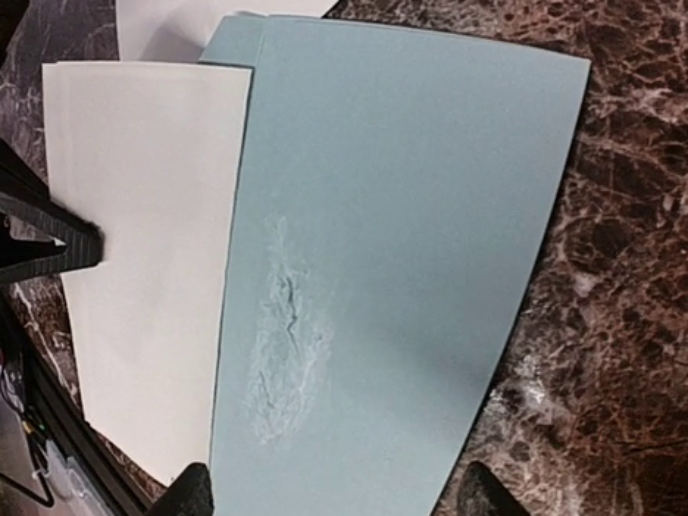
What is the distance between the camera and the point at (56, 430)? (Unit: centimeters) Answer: It's about 35.9 centimeters away.
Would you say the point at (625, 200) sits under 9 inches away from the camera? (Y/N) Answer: Y
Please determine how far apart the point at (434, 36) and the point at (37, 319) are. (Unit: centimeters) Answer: 37.7 centimeters or so.
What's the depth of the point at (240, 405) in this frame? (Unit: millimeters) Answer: 184 millimeters.
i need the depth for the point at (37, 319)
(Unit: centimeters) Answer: 35.7 centimeters.
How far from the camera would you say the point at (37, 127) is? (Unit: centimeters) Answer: About 33.0 centimeters from the camera.
